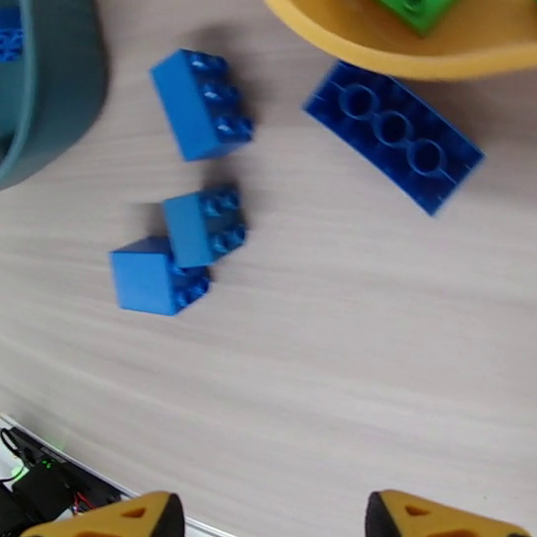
### Measuring x from the photo's centre, increasing to the left, is the teal container at pixel (2,120)'s horizontal error negative or positive?
positive

### In an unaltered print of this photo, which half, right or left, should you tell a friend to check for the blue cube at pixel (151,285)?
left

